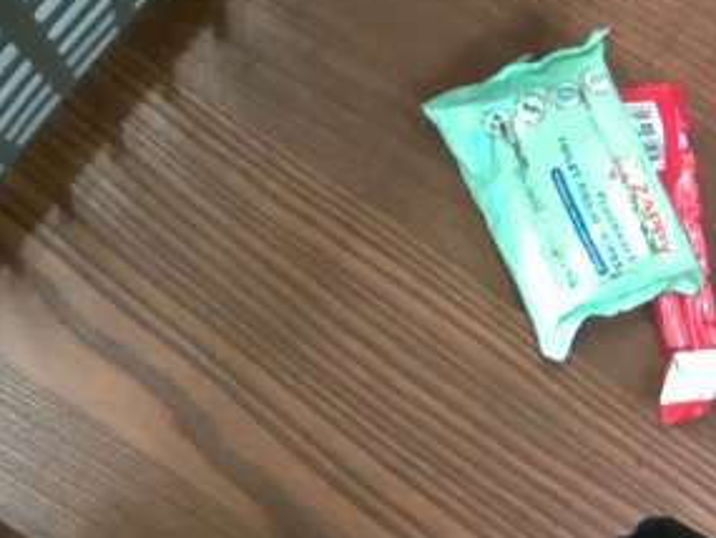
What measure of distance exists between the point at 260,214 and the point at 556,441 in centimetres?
17.0

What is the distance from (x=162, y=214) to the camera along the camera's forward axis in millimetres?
368

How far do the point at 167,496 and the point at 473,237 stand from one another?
0.184 metres

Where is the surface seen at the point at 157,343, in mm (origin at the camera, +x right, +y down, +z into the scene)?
(-93, 34, 366)

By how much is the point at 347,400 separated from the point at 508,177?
122 mm

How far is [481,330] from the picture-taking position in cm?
38.5

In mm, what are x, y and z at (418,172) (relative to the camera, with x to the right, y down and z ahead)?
(26, -44, 384)

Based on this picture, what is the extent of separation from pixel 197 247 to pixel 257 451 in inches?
3.83

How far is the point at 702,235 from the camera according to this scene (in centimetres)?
39.8

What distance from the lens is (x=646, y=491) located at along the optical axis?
1.289 ft

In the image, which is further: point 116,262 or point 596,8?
point 596,8

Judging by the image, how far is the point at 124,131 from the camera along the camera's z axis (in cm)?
36.7

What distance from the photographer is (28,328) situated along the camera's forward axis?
0.359 meters

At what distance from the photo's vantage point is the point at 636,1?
39.9cm

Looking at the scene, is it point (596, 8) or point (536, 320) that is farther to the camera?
point (596, 8)

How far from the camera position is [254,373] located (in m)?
0.371

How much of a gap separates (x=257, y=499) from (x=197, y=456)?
3.4 cm

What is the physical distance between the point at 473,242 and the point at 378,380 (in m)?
0.077

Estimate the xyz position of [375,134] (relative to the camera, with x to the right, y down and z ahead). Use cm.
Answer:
(0.7, -6.2, 38.1)

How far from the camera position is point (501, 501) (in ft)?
1.261
